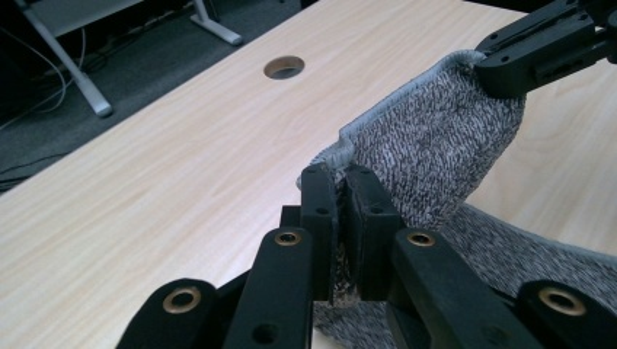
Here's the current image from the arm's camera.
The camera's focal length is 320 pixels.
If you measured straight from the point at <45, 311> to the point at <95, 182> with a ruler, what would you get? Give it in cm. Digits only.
11.9
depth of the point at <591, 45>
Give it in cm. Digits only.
12.1
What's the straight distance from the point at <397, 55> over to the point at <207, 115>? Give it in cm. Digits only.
22.8
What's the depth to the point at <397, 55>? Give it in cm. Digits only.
36.7
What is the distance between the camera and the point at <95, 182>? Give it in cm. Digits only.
29.8
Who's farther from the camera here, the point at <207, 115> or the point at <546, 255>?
point at <207, 115>
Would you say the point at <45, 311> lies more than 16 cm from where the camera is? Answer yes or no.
yes
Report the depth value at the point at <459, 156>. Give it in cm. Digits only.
11.2
